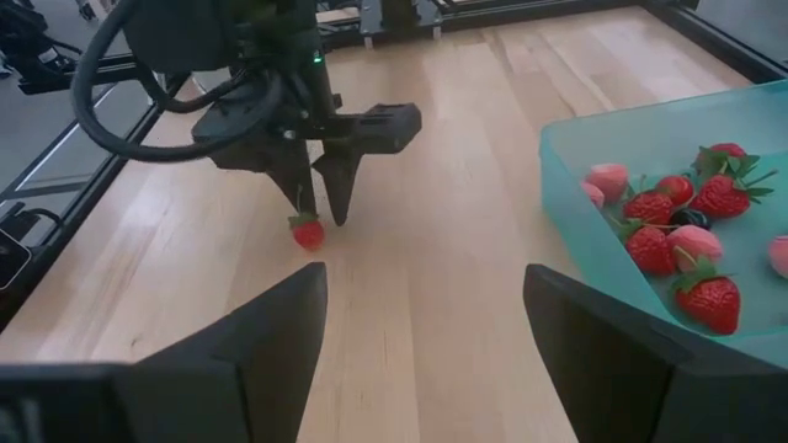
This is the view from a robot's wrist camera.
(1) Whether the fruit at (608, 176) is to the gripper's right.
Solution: yes
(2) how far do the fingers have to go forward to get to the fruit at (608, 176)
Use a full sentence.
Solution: In the pointing direction, the distance still to close between the jaws and the fruit at (608, 176) is 20.9 centimeters.
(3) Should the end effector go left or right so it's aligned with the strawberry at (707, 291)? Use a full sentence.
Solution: Relative to the gripper, the strawberry at (707, 291) is on the right.
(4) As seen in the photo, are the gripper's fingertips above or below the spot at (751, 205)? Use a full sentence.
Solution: In the photo, the gripper's fingertips are below the spot at (751, 205).
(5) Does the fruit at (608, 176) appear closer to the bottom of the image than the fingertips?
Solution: No.
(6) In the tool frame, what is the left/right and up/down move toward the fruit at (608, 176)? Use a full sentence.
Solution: The alignment correction needed for the fruit at (608, 176) in gripper coordinates is 15.7 centimeters right and 2.2 centimeters down.
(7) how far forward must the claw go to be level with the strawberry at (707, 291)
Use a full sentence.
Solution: The axial distance from the jaws to the strawberry at (707, 291) is 10.8 centimeters.
